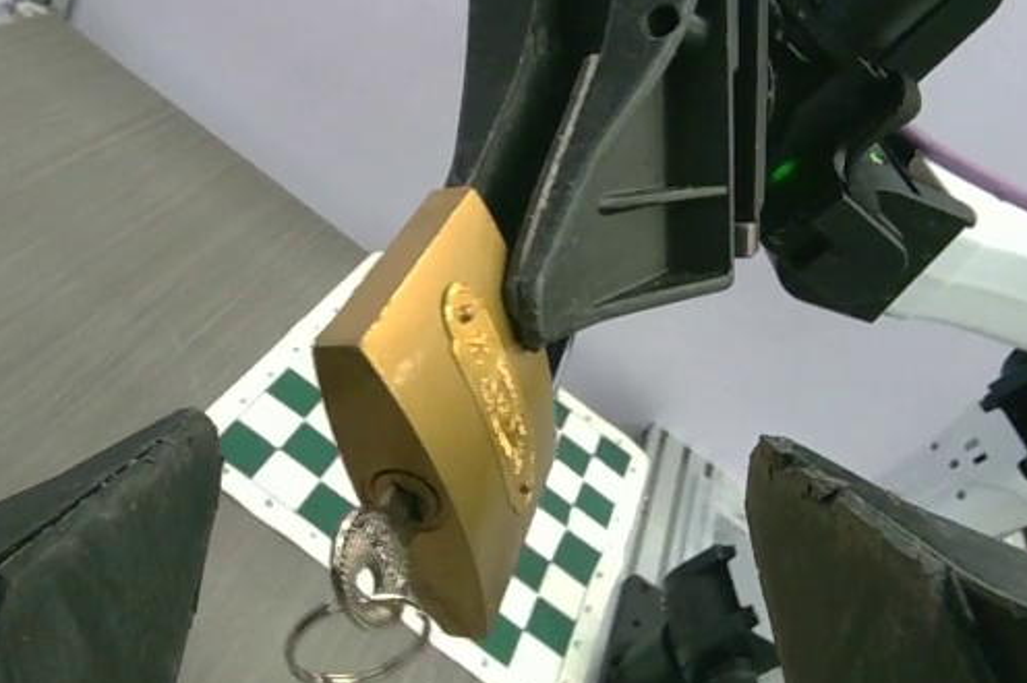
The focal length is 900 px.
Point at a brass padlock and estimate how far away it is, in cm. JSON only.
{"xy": [433, 381], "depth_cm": 14.1}
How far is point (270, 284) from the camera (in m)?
0.759
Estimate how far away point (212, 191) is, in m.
0.795
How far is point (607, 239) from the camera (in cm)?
19.3
